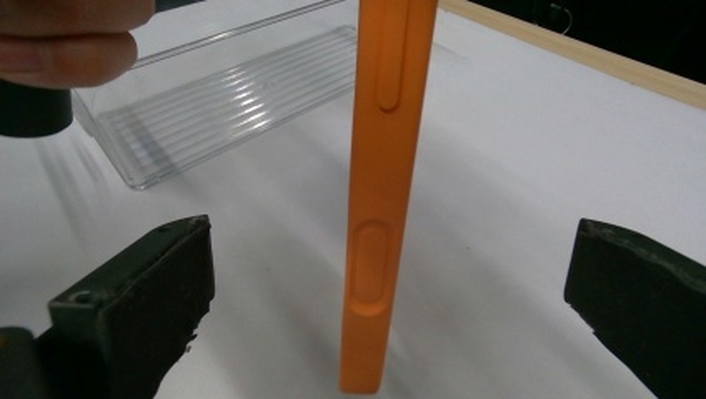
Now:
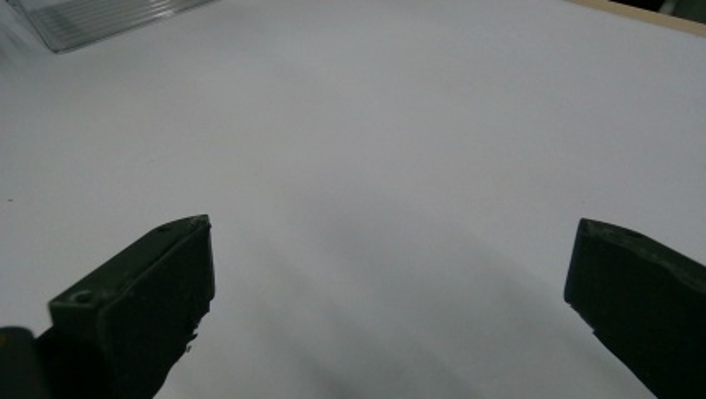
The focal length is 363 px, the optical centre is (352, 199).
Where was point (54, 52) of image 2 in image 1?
[131, 188]
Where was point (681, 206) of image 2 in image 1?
out of view
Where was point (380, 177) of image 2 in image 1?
out of view
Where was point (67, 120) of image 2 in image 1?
hidden
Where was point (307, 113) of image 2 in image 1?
[475, 348]
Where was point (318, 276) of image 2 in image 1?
out of view
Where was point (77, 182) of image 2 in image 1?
out of view
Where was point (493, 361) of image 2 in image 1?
out of view
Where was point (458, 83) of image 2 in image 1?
hidden
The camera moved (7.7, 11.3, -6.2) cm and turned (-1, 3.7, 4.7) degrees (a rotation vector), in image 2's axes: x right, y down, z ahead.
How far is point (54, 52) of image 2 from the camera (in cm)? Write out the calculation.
Same point in image 1: (131, 188)
Lens distortion: small
With the camera's turn undone = (131, 188) rotated by (1, -3.7, -4.7) degrees = (97, 201)
Shift in y = 201 - 52 = 149 px
Pixels from centre = 201 - 199 = 2 px
Depth = (focal length · move down - pixels from centre · move ahead) / shift = (363 · 11.3 - 2 · (-6.2)) / 149 = (4101.9 - (-12.4)) / 149 = 4114.3 / 149 = 27.6 cm
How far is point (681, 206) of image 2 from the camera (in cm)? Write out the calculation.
Same point in image 1: out of view, so can't triangulate
Depth by eye ≈ 17.5 cm
